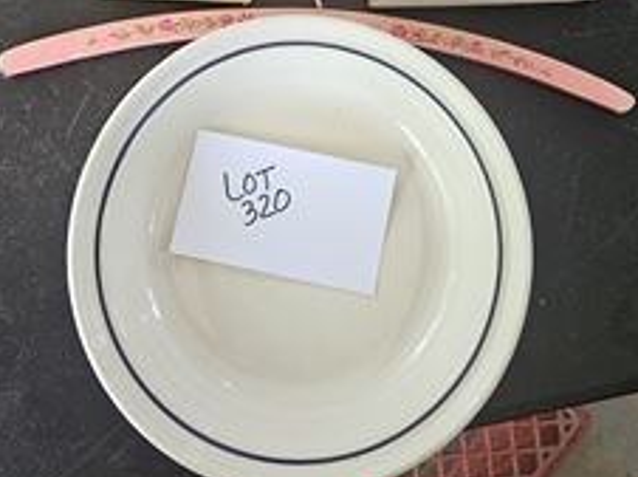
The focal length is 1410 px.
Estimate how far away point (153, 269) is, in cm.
84.4
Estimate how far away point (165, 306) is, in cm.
84.0
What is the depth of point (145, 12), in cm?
93.5
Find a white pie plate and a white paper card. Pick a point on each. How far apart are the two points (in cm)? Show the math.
White pie plate: at (283, 334), depth ~ 85.2 cm
White paper card: at (283, 213), depth ~ 86.4 cm
Offset across the image ~ 7.2 cm
Depth offset = 86.4 - 85.2 = 1.2 cm
Straight-line distance = sqrt(offset across the image**2 + depth offset**2) = sqrt(7.2**2 + 1.2**2) = 7.3 cm
